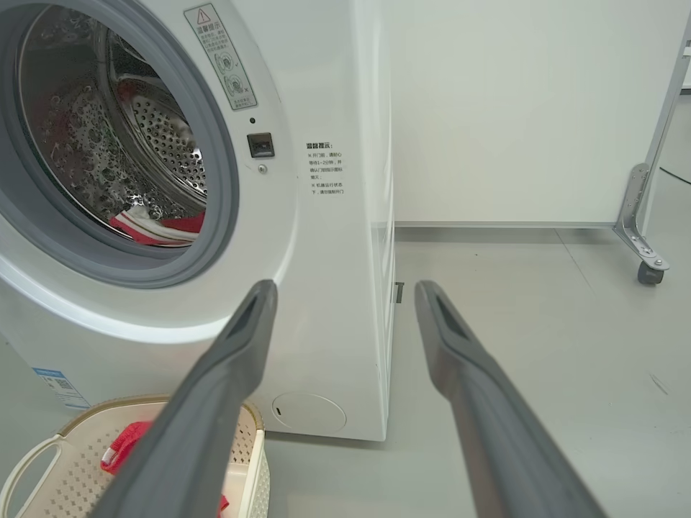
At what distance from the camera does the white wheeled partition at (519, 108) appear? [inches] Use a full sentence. Measured from the camera, the white wheeled partition at (519, 108) is 29.5in away.
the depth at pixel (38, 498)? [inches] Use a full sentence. The distance from the camera to pixel (38, 498) is 14.5in.
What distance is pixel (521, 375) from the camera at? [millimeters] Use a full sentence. Pixel (521, 375) lies at roughly 606mm from the camera.
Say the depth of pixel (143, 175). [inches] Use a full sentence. Relative to the camera, pixel (143, 175) sits at a depth of 25.3in.
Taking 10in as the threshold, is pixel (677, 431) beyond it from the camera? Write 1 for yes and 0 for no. 1
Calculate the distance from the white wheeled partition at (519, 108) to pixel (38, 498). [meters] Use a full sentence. Going straight from the white wheeled partition at (519, 108) to pixel (38, 498) covers 0.998m.
